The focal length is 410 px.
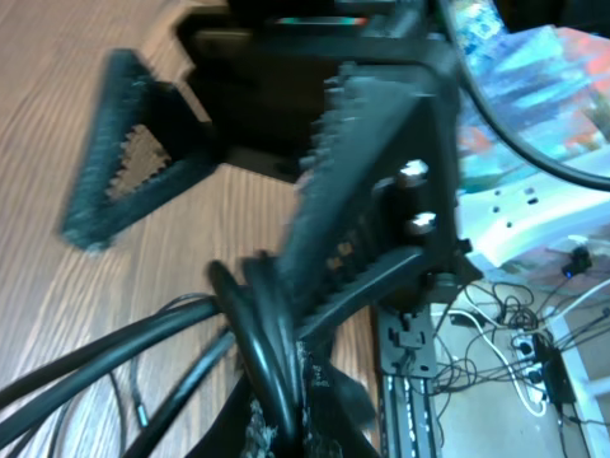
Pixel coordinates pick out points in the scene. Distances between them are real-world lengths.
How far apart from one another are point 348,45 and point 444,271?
0.316 meters

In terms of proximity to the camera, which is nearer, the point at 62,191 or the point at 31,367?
the point at 31,367

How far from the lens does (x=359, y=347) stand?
491 millimetres

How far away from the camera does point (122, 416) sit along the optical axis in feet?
1.268

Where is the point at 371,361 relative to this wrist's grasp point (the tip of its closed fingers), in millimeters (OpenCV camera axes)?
(81, 122, 390)

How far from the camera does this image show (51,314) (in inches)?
16.39

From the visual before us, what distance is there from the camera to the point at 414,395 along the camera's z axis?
1.505 ft

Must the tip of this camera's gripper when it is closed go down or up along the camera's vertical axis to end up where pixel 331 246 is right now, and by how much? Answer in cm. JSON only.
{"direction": "up", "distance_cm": 3.0}

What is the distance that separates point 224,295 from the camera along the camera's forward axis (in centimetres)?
9.1

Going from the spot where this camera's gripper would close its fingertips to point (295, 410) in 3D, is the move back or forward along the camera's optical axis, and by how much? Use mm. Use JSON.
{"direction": "back", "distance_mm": 17}

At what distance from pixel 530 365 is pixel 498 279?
1.185 ft

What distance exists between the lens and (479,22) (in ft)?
2.713

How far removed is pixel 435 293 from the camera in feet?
1.319

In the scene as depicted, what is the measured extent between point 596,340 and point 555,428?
50.1 centimetres

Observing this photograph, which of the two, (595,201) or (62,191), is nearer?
(595,201)

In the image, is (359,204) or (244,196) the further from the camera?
(244,196)

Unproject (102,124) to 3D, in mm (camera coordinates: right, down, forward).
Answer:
(-77, -40, 154)

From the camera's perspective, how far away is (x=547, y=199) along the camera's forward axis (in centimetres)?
35.0

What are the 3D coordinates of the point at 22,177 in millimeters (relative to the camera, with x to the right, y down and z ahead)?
(-341, -62, 487)

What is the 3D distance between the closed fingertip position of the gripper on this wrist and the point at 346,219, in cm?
3.9

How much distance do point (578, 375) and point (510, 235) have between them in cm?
161.9

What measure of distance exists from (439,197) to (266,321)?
62 millimetres

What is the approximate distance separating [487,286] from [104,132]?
180.0 centimetres

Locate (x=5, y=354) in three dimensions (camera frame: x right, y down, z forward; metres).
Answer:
(-0.287, 0.120, 0.386)

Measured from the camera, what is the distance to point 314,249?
97mm

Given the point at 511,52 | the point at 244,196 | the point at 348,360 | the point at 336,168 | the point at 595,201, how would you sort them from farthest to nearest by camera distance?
the point at 511,52, the point at 244,196, the point at 348,360, the point at 595,201, the point at 336,168

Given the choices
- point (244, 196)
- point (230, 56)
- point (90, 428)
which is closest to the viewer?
point (230, 56)
